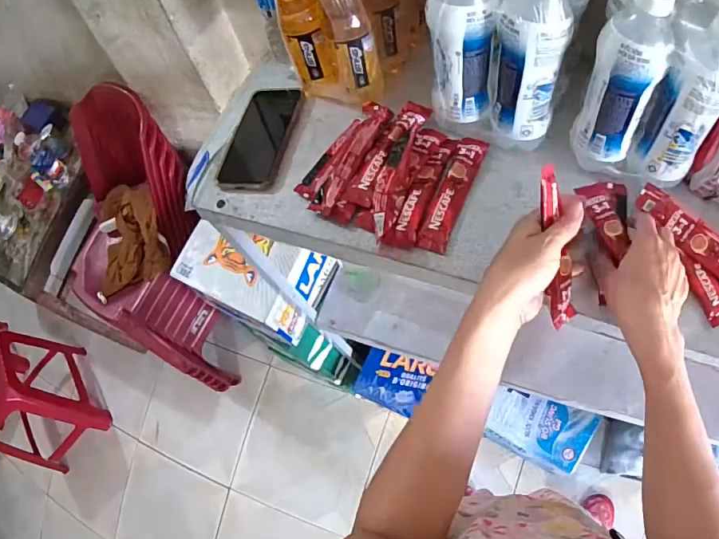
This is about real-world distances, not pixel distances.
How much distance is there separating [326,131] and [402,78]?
120 mm

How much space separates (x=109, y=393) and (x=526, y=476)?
1.47 meters

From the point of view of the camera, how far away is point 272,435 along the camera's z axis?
139.9cm

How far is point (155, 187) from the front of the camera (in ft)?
3.06

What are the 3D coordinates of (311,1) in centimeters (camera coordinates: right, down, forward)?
(-6.7, -28.3, 46.5)

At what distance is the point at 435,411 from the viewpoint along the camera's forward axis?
0.35 meters

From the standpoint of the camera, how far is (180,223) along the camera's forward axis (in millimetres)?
1009

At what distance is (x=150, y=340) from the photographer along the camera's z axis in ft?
3.71

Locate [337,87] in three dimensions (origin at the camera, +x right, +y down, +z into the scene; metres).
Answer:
(-0.034, -0.207, 0.537)

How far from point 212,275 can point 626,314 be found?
69.1 centimetres

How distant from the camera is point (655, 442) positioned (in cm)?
31.2

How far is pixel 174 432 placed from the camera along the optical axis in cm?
148.4

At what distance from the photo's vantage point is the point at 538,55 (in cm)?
36.4

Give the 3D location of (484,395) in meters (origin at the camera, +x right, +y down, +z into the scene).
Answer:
(0.092, 0.094, 0.349)

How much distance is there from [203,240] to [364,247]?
19.39 inches

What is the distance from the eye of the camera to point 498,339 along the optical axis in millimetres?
347
